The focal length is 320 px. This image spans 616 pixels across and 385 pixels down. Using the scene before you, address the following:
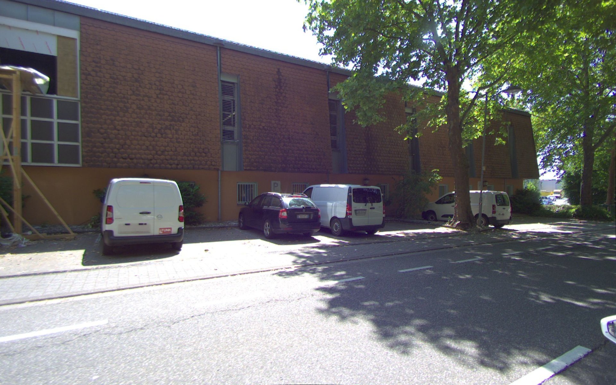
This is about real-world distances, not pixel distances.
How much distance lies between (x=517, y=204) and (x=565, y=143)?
45.2 ft

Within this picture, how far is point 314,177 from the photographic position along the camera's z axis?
16469mm

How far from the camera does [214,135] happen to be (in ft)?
42.9

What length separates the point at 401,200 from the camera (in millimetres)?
18062

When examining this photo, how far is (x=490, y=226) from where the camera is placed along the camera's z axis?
1402 cm

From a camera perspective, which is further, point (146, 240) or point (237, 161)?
point (237, 161)

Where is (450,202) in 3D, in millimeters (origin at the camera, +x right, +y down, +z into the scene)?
(7337, 372, 16483)

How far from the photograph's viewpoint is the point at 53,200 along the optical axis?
433 inches

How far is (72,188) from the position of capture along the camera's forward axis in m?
11.3

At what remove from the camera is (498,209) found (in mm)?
15012

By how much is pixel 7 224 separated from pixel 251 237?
21.9 ft

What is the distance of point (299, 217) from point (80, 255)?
576cm

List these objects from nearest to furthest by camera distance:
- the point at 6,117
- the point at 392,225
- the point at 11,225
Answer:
the point at 11,225, the point at 6,117, the point at 392,225

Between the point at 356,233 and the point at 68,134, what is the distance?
10786mm

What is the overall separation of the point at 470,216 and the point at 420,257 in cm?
814

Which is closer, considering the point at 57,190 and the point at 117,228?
the point at 117,228

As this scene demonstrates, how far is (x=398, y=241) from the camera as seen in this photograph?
1010cm

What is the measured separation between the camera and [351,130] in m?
16.8

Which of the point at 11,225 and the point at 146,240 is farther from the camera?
the point at 11,225

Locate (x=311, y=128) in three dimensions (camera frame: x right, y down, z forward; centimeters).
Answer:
(7, -311, 1553)

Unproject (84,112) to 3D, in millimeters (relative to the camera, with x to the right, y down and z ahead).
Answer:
(-7754, -2727, 10831)

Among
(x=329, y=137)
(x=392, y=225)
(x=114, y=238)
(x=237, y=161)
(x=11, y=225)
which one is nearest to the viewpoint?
(x=114, y=238)

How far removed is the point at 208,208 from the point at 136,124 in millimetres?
4195
